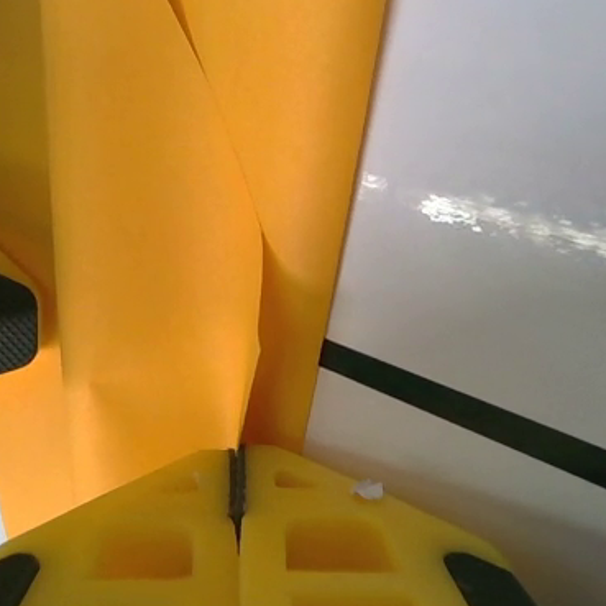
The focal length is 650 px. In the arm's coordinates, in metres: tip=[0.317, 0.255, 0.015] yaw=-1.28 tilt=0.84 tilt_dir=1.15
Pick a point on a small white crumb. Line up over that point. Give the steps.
Small white crumb: pixel (368, 490)
Where the gripper would land: (258, 478)
Gap right in the image: about 0.023 m
Gap up in the image: about 0.005 m
Image right, in the arm's axes = (cos(yaw), sin(yaw)) = (cos(-1.28), sin(-1.28)) = (0.287, -0.958)
Image up, in the arm's axes = (-sin(yaw), cos(yaw)) = (0.958, 0.287)
Move = gap right * image right + gap up * image up = 0.023 * (0.287, -0.958) + 0.005 * (0.958, 0.287) = (0.011, -0.021) m
Target = tip + move = (0.317, 0.255) + (0.011, -0.021) = (0.328, 0.234) m
Length of the move = sqrt(0.011^2 + (-0.021)^2) = 0.024 m
Lined up to begin with (within 0.02 m)? 0.024 >= 0.02, so no
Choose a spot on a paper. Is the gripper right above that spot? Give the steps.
Paper: pixel (183, 133)
Where the gripper would land: (258, 478)
Gap right in the image: about -0.006 m
Gap up in the image: about 0.052 m
Image right, in the arm's axes = (cos(yaw), sin(yaw)) = (cos(-1.28), sin(-1.28)) = (0.287, -0.958)
Image up, in the arm's axes = (-sin(yaw), cos(yaw)) = (0.958, 0.287)
Move = gap right * image right + gap up * image up = -0.006 * (0.287, -0.958) + 0.052 * (0.958, 0.287) = (0.048, 0.021) m
Target = tip + move = (0.317, 0.255) + (0.048, 0.021) = (0.365, 0.276) m
Length of the move = sqrt(0.048^2 + 0.021^2) = 0.052 m
Lined up (within 0.02 m)? 0.052 >= 0.02, so no
